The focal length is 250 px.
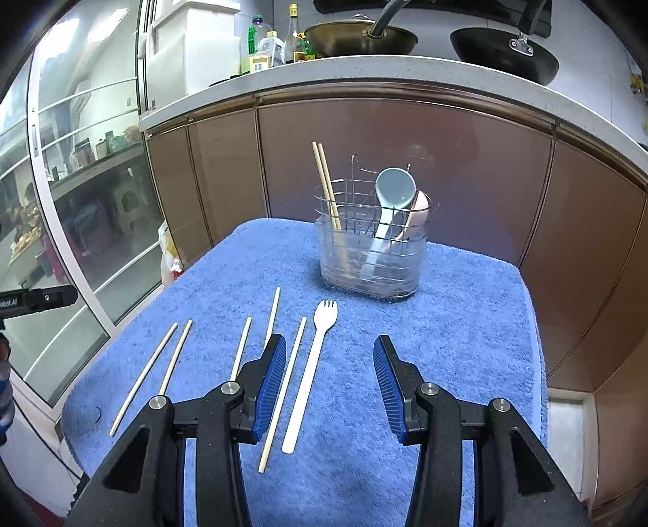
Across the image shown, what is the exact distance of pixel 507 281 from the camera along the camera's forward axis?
0.34 m

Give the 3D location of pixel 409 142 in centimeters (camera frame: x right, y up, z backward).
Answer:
(13.1, 22.0, -35.4)

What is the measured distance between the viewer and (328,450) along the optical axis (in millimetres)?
181

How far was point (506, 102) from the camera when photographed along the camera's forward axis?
23.7cm

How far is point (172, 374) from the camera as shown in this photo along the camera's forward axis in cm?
23.8

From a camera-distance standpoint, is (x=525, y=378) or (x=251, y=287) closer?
(x=525, y=378)

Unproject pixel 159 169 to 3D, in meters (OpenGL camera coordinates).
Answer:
(-0.569, 0.357, -0.634)

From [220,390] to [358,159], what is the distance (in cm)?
42.6

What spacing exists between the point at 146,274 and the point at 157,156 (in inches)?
23.92

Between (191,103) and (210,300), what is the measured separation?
0.51 meters

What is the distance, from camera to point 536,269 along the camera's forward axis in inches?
14.43

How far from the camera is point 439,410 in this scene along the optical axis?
0.07 m

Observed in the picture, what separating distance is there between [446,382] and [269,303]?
9.58 inches

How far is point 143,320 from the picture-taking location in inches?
12.03

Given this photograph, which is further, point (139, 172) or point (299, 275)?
point (139, 172)

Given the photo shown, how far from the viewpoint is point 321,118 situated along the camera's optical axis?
15.15 inches

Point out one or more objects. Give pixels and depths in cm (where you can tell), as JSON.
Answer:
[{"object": "white fork", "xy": [310, 372], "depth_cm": 24.3}, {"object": "wire caddy", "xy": [371, 252]}, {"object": "blue towel", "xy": [465, 325], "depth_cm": 28.4}]

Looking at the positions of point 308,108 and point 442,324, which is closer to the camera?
point 442,324
